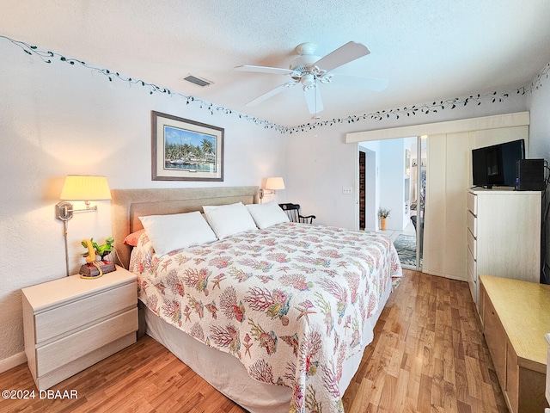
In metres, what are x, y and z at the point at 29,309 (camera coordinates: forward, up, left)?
(1.62, -0.68, 1.64)

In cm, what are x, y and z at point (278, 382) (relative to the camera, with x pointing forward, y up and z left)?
(122, -88, -2)

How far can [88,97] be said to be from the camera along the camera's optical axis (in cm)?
220

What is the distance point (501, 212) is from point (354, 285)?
5.77 ft

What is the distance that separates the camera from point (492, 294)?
1841 mm

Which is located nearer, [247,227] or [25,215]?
[25,215]

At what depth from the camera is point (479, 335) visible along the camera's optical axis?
6.84 feet

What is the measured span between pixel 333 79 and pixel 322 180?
254 centimetres

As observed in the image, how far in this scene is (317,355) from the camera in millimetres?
1139

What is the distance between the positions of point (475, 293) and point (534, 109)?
2080mm

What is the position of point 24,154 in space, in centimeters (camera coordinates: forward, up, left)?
(187, 40, 193)

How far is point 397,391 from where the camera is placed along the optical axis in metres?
1.55

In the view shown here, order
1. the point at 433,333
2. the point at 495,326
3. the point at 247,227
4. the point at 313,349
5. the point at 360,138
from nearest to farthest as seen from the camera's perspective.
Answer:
the point at 313,349
the point at 495,326
the point at 433,333
the point at 247,227
the point at 360,138

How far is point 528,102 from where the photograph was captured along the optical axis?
9.29 feet

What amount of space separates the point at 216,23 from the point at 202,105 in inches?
63.9

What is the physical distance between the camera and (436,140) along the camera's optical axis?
3385 millimetres

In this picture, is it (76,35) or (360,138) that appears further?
(360,138)

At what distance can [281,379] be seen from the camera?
3.99 feet

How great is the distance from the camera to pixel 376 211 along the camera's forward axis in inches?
240

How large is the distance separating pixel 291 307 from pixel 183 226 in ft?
4.92

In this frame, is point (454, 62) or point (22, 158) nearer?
point (22, 158)

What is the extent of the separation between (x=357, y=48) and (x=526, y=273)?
2.42 meters

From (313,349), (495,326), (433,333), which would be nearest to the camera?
(313,349)
